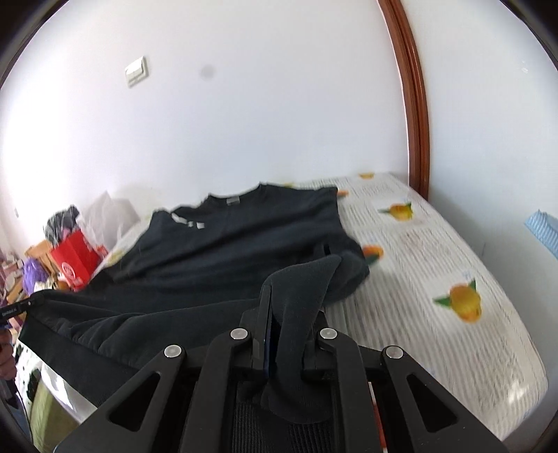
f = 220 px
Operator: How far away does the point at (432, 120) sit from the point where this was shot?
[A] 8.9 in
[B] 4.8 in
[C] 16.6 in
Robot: C
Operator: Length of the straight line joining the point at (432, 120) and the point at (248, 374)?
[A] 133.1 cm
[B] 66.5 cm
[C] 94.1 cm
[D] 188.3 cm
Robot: B
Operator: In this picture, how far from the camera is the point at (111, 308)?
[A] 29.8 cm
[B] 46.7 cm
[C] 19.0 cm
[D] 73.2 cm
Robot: A
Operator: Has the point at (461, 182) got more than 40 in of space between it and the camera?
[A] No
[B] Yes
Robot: A
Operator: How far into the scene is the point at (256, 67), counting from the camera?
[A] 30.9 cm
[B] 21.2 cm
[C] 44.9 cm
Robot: C
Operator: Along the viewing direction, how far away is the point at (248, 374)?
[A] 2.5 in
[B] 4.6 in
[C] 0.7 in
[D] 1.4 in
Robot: A
